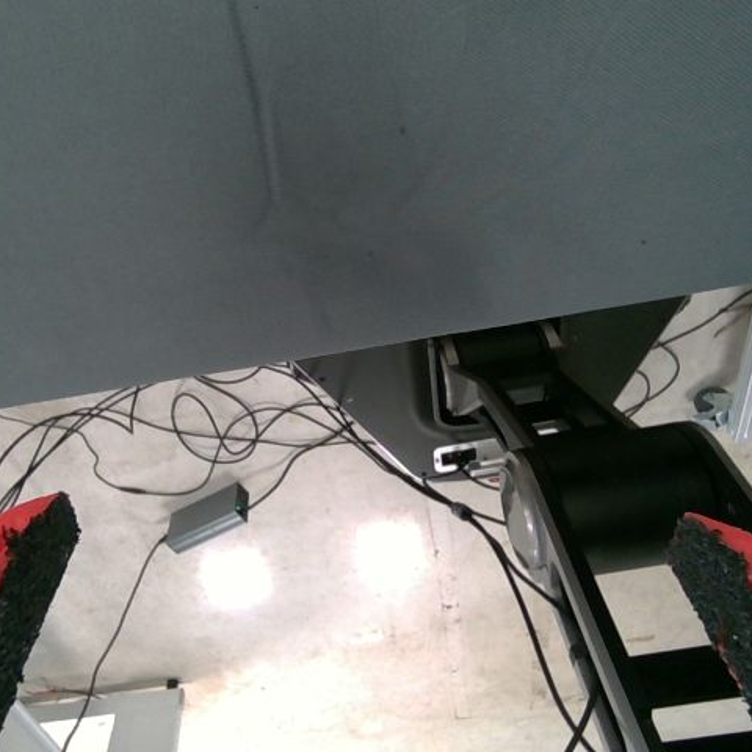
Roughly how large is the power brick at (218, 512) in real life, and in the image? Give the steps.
True span ≈ 24.3 cm
Opposite edges: (165, 539), (248, 498)
Span in pixels = sqrt((248 - 165)^2 + (539 - 498)^2) = 93 px
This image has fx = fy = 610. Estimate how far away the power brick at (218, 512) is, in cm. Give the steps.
Distance from the camera = focal length * true span / span in pixels = 610 * 24.3 / 93 = 159.4 cm
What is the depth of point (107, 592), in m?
1.807
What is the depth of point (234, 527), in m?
1.524
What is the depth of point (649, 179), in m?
0.220
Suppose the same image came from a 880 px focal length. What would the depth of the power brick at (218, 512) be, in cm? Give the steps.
Distance from the camera = focal length * true span / span in pixels = 880 * 24.3 / 93 = 229.9 cm
